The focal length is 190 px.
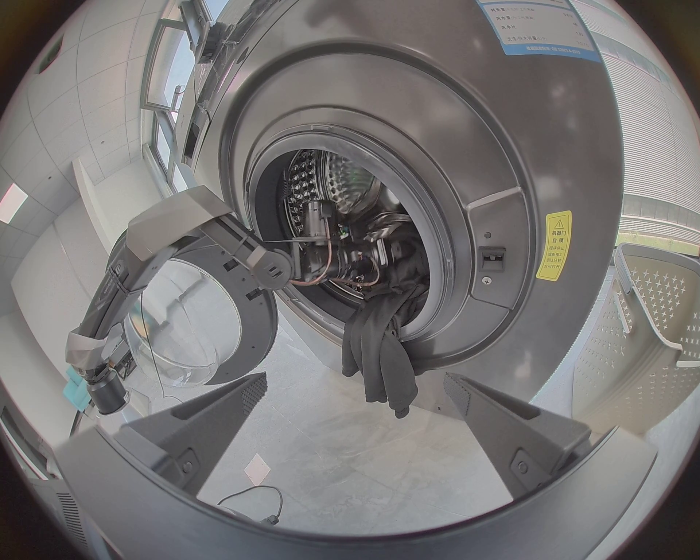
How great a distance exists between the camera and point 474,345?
194 mm

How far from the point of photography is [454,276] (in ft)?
0.529

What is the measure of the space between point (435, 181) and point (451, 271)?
0.258 feet

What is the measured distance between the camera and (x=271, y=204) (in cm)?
28.9

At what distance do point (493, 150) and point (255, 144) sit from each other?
0.793 feet

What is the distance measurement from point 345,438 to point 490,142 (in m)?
0.648

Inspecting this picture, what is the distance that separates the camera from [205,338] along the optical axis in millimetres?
302

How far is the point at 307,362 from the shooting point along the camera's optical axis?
733 millimetres

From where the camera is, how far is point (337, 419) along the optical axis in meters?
0.493

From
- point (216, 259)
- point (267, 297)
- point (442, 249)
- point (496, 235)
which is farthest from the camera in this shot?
point (267, 297)

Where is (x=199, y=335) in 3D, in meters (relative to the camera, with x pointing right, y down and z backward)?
(-0.291, 0.108, -0.296)

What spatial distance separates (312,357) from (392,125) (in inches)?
31.43

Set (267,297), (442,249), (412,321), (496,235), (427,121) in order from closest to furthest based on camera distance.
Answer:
1. (427,121)
2. (496,235)
3. (442,249)
4. (412,321)
5. (267,297)

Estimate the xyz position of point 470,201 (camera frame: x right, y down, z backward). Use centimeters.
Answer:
(8.5, -5.5, -11.5)

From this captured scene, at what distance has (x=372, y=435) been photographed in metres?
0.420

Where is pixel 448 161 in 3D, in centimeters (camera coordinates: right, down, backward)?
(6.6, -8.0, -10.7)

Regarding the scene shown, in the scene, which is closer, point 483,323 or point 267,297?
point 483,323

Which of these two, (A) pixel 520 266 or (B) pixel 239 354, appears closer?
(A) pixel 520 266

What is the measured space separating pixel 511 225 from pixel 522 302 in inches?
2.76

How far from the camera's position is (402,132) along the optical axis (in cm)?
11.0

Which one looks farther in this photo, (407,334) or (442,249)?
(407,334)

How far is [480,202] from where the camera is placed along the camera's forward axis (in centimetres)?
11.1

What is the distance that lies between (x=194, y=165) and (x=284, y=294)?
1.158 feet
